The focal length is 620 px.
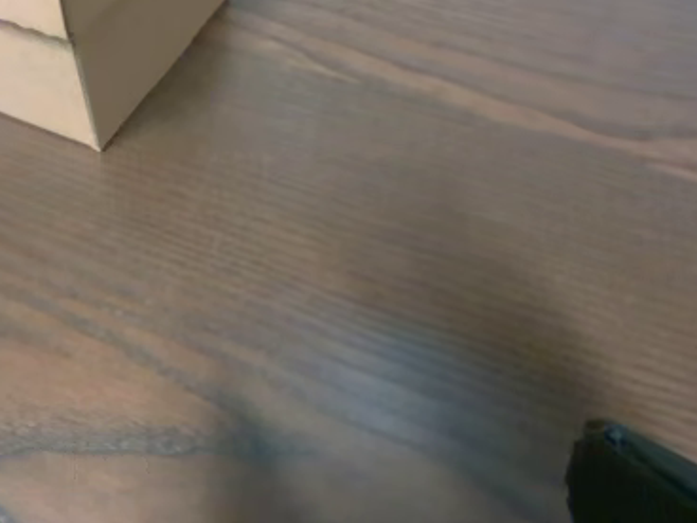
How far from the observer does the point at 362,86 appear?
306mm

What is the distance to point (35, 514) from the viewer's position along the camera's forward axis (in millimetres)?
176

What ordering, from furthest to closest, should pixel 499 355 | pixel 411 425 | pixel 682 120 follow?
pixel 682 120, pixel 499 355, pixel 411 425

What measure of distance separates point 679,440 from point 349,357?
116 mm

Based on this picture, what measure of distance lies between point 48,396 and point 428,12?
0.28 m

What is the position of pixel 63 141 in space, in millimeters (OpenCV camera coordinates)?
(-126, -53, 257)

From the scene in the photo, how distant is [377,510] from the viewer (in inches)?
7.73

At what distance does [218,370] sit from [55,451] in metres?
0.06

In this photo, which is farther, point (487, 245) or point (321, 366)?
point (487, 245)

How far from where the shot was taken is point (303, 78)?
0.992ft

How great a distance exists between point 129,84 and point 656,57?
27.9cm

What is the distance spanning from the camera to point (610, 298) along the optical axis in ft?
0.84

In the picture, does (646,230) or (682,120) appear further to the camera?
(682,120)

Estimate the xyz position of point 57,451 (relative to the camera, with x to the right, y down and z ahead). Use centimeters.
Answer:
(-9.3, 6.1, 18.7)

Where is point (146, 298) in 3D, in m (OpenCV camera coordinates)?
(-0.075, 0.014, 0.222)

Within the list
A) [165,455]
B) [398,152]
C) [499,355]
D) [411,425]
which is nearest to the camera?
[165,455]

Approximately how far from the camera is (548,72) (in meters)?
0.33

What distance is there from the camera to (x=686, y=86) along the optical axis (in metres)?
0.34

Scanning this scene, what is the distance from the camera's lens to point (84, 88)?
0.739 ft

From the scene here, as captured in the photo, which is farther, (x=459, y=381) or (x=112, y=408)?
(x=459, y=381)

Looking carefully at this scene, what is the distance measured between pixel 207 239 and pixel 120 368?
62 mm

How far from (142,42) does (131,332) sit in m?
0.13

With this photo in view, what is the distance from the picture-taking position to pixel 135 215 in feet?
0.79
